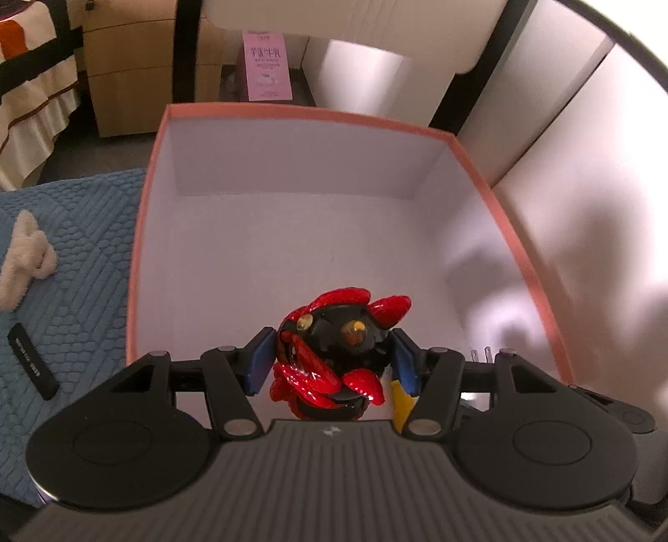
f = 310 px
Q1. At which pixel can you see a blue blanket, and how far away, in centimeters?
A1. (x=84, y=258), 25.6 centimeters

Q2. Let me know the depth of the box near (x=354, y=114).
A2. 31.4 centimeters

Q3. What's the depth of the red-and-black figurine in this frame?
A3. 12.3 centimeters

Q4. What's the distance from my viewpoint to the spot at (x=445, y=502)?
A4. 3.8 centimeters

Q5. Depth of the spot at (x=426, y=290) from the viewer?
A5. 36.6 centimeters

